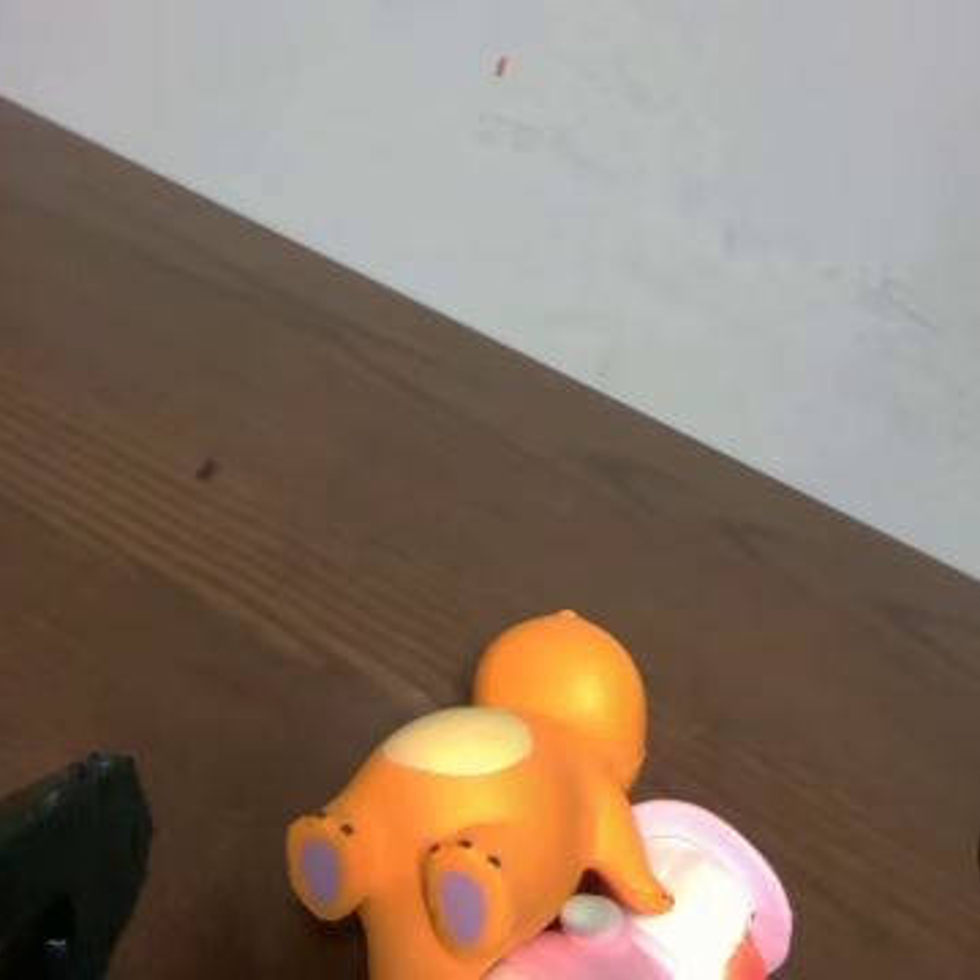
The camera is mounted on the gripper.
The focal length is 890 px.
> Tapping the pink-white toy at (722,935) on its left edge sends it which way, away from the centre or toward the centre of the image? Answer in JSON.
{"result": "away from the centre"}
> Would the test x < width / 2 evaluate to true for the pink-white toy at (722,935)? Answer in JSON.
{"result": "no"}
